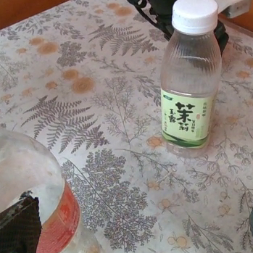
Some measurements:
If I wanted my jaws lined up with the white cap seen at [194, 13], how far would I slide sideways? (in millimeters) 43 mm right
whats the distance to the tall bottle seen at [191, 76] from the gripper fingers
(in millimeters) 198 mm
How much further along its pointing direction must the tool tip go to reach the level of the white cap seen at [194, 13]? (in millimeters) 179 mm
How much do I need to move up or down, in my own frame, to center the gripper on the white cap seen at [194, 13]? (in millimeters) 41 mm up
